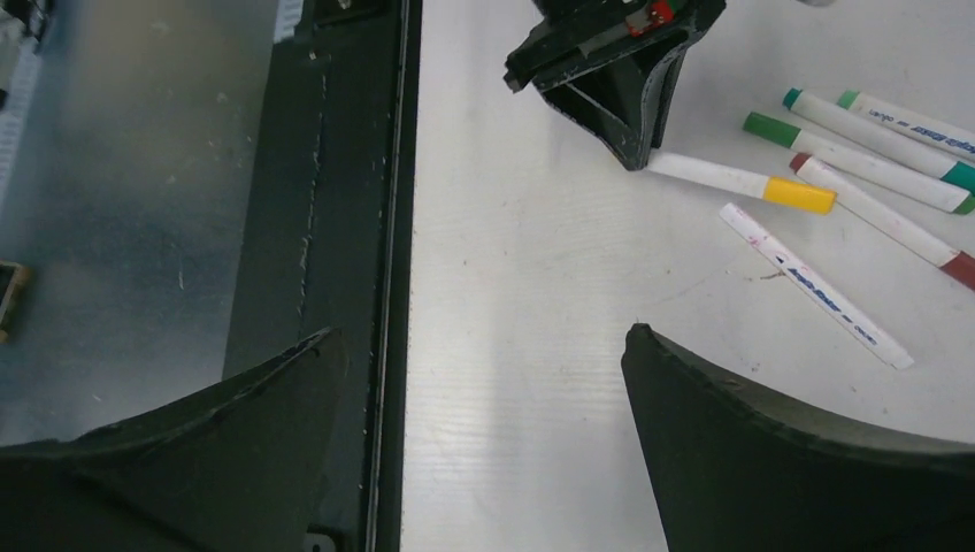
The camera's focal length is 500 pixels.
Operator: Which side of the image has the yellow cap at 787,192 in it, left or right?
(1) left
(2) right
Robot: 2
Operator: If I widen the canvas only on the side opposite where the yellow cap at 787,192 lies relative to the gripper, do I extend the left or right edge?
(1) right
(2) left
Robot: 2
